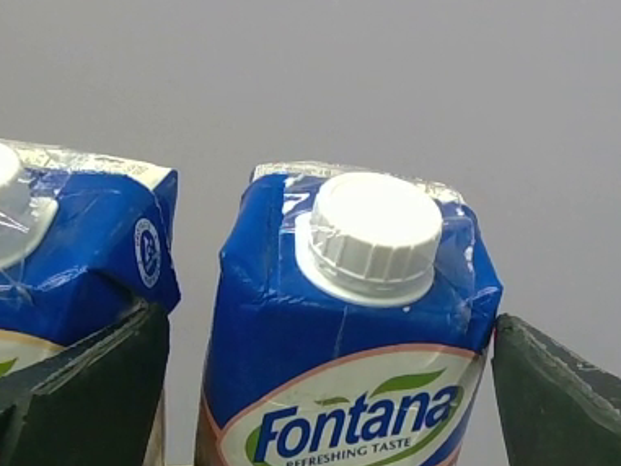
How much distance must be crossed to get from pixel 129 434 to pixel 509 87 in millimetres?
339

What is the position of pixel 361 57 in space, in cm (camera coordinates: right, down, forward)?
(3.1, -10.7, 39.1)

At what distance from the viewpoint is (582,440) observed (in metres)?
0.09

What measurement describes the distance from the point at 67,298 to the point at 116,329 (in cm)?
1.2

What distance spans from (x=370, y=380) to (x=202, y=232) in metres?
0.32

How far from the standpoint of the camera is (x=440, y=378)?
0.13m

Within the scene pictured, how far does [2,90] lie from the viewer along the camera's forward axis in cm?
40.0

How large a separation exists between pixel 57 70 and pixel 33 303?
0.31 m

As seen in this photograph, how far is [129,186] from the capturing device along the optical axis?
0.495 feet

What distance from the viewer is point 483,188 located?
0.42 metres

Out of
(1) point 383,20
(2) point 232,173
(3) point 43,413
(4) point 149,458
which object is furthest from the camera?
(2) point 232,173

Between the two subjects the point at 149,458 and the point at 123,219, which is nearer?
the point at 123,219

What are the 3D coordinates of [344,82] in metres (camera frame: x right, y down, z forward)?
(0.022, -0.093, 0.397)

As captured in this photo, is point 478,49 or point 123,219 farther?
point 478,49

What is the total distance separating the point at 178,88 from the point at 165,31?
34 millimetres

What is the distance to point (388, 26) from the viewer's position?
383 mm

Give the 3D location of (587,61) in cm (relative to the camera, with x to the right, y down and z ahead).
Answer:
(17.3, -10.7, 38.8)

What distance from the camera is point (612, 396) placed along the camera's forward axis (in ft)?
0.30

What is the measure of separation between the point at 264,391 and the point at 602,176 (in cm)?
35.7

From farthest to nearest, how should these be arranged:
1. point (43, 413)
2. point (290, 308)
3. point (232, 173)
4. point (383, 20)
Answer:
point (232, 173), point (383, 20), point (290, 308), point (43, 413)

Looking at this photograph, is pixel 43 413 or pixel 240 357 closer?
pixel 43 413

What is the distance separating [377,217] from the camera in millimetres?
129

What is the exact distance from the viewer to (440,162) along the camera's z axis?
1.362 ft
